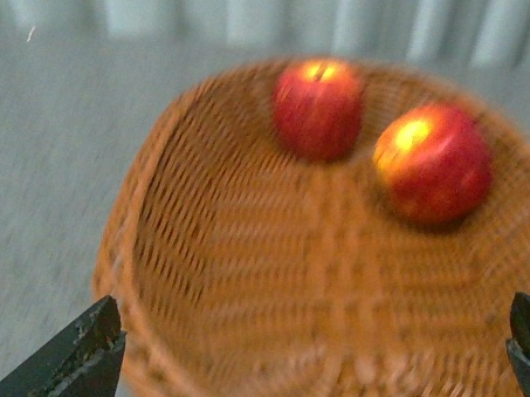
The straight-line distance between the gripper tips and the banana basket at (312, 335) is 13.7 centimetres.
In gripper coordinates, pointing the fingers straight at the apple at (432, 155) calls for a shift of 8.6 centimetres to the right and 3.9 centimetres down.
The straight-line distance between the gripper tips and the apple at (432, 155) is 18.9 centimetres.
